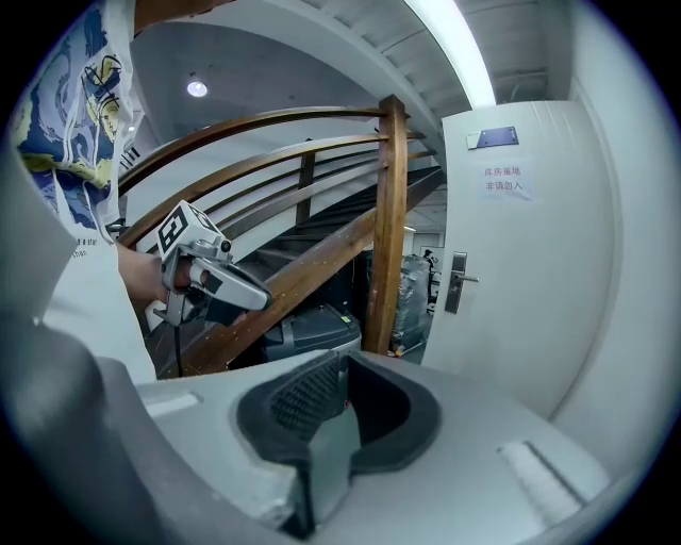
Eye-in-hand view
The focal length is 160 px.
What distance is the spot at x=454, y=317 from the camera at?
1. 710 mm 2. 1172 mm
1
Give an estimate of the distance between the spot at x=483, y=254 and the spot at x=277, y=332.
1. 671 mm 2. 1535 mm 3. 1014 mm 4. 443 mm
3
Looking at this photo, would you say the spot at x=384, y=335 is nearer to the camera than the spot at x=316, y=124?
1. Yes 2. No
1
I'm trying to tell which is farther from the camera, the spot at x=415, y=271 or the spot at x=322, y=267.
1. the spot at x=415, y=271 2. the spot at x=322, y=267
1
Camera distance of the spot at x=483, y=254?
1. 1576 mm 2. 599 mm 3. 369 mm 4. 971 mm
2
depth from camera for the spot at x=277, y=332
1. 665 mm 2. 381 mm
1
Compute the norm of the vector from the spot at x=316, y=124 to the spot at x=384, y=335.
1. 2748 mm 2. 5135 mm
1
